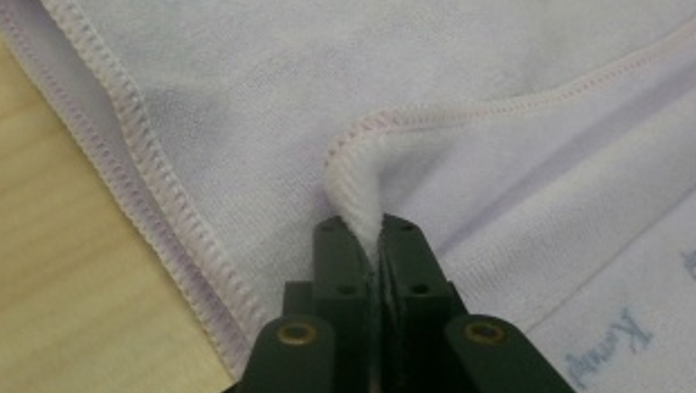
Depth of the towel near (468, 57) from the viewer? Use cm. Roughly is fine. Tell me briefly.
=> Measured from the camera, the towel near (468, 57) is 17 cm away.
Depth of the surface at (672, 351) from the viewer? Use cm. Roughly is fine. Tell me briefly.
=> Measured from the camera, the surface at (672, 351) is 13 cm away.
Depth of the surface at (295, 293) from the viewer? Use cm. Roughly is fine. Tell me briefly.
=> Measured from the camera, the surface at (295, 293) is 9 cm away.
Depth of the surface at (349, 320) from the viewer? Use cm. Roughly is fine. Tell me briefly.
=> Measured from the camera, the surface at (349, 320) is 8 cm away.
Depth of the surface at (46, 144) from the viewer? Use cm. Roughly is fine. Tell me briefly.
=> Measured from the camera, the surface at (46, 144) is 12 cm away.
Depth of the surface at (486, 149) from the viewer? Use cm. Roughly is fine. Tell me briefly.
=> Measured from the camera, the surface at (486, 149) is 14 cm away.
